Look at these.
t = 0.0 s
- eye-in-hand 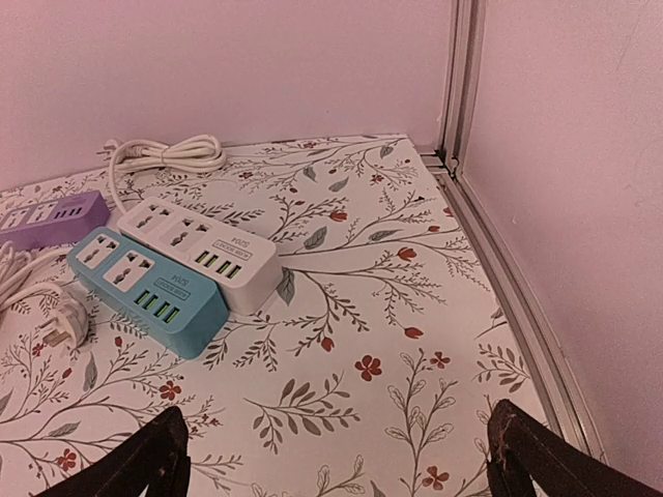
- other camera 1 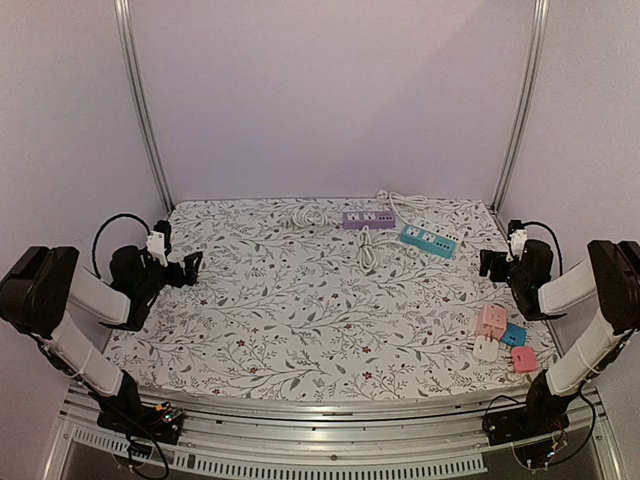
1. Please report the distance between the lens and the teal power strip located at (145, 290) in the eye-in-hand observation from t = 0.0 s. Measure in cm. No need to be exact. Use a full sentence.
From the lens, the teal power strip located at (145, 290) in the eye-in-hand observation from t = 0.0 s is about 22 centimeters away.
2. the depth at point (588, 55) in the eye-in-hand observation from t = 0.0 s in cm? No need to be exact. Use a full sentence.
The distance from the camera to point (588, 55) in the eye-in-hand observation from t = 0.0 s comes out to 18 centimeters.
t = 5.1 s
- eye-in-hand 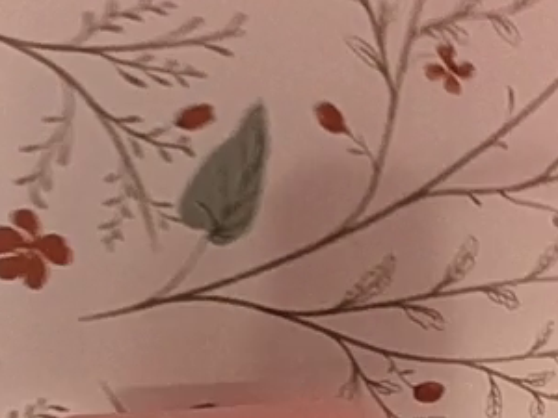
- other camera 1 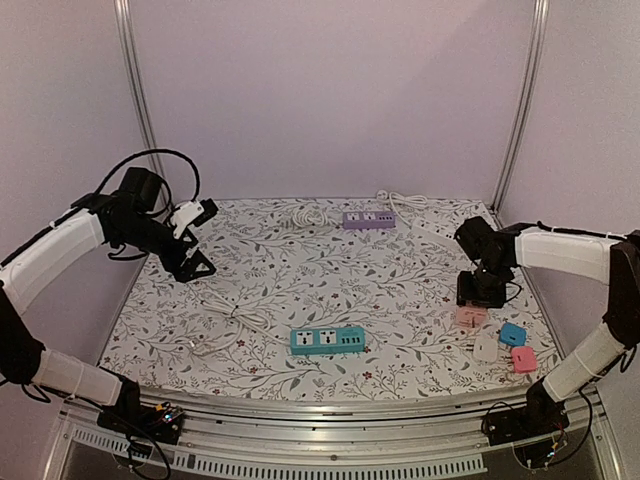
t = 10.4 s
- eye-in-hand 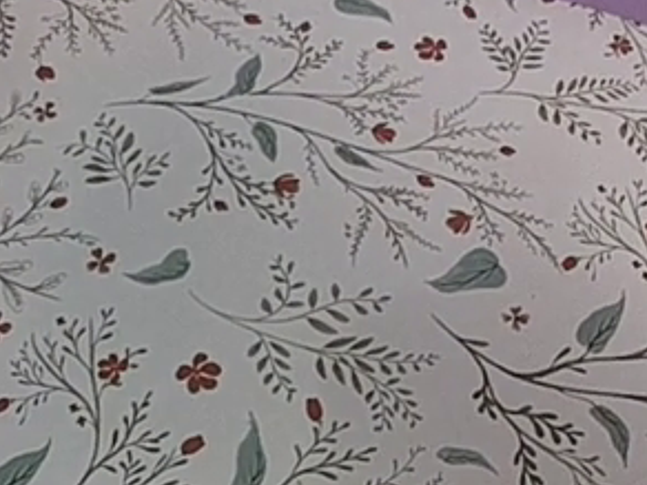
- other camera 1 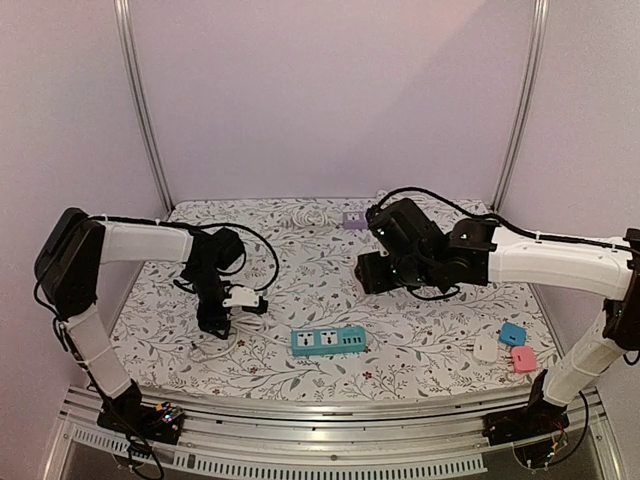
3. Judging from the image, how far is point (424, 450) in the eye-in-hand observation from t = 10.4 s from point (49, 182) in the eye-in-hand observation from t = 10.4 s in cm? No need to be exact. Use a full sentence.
In the real scene, point (424, 450) in the eye-in-hand observation from t = 10.4 s and point (49, 182) in the eye-in-hand observation from t = 10.4 s are separated by 21 centimeters, point to point.
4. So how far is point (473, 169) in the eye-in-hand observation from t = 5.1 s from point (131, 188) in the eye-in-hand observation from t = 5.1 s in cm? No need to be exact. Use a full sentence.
The real-world distance between point (473, 169) in the eye-in-hand observation from t = 5.1 s and point (131, 188) in the eye-in-hand observation from t = 5.1 s is approximately 8 centimeters.
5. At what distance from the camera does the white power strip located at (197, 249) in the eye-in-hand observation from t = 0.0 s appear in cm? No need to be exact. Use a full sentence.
By my estimate, the white power strip located at (197, 249) in the eye-in-hand observation from t = 0.0 s is 25 centimeters from the camera.
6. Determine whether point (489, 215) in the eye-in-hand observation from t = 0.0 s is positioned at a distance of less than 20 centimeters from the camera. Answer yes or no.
no
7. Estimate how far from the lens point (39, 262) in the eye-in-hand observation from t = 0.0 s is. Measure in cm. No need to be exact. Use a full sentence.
Point (39, 262) in the eye-in-hand observation from t = 0.0 s appears at a camera distance of 28 centimeters.
